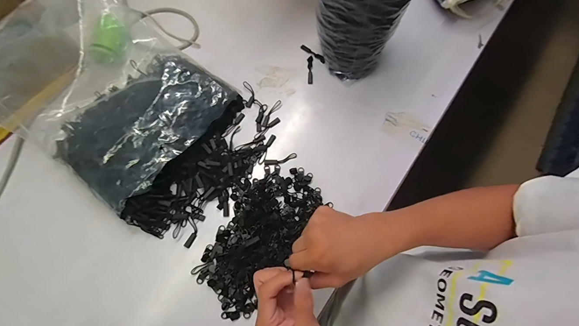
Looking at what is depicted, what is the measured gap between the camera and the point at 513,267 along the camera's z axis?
22.5cm

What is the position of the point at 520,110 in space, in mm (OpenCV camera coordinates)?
(1309, -296, 1450)

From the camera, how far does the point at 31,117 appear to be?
456 millimetres

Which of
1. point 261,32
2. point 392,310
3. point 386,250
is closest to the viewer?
point 386,250

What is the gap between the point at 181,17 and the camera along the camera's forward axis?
0.569m

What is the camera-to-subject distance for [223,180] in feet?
1.441

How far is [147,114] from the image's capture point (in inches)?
15.98

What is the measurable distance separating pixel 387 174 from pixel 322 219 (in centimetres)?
23.3

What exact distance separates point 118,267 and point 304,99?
44.5 centimetres

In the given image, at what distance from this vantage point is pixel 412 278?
0.319 m

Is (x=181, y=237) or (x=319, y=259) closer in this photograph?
(x=319, y=259)

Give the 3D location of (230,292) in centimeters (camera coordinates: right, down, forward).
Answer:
(-8.8, 19.5, 38.7)

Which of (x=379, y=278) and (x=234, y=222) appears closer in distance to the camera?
(x=379, y=278)

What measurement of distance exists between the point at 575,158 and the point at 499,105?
479 millimetres

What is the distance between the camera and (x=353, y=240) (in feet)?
0.910

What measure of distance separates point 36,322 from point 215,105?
0.425m

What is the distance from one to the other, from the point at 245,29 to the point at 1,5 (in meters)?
0.381

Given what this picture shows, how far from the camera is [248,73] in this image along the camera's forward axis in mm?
526

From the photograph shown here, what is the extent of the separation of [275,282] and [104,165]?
31.6 cm

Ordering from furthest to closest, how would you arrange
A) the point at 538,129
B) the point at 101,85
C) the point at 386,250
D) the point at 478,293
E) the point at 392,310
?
the point at 538,129 > the point at 101,85 > the point at 392,310 > the point at 386,250 > the point at 478,293

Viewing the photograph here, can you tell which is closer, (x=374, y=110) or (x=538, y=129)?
(x=374, y=110)

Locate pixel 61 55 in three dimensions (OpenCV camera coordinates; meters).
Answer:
(-0.402, -0.189, 0.464)

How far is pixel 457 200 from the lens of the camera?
0.333 m
